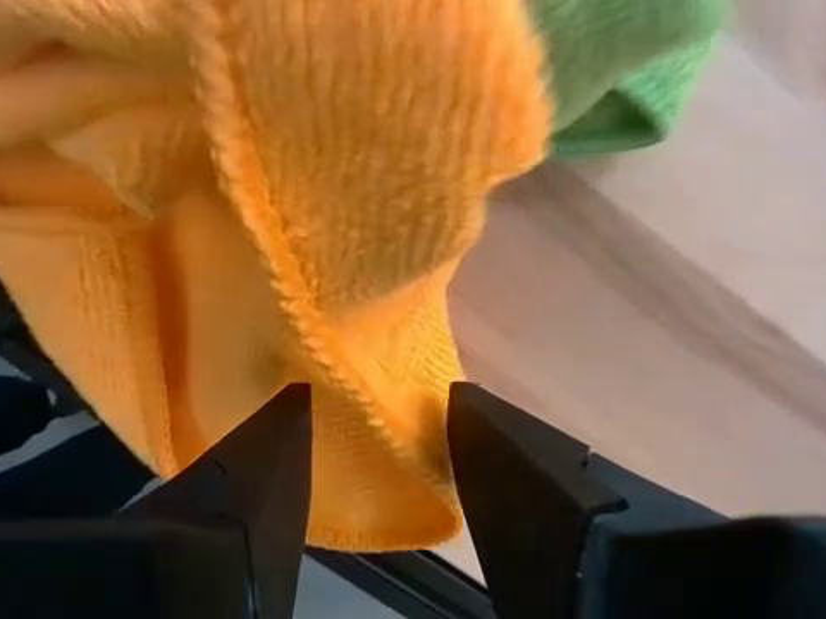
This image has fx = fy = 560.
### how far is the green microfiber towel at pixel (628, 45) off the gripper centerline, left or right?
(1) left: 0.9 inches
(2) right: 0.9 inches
2

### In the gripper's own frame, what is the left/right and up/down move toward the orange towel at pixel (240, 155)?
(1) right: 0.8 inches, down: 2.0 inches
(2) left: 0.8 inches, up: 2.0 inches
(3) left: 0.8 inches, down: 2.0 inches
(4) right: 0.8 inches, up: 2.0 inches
2

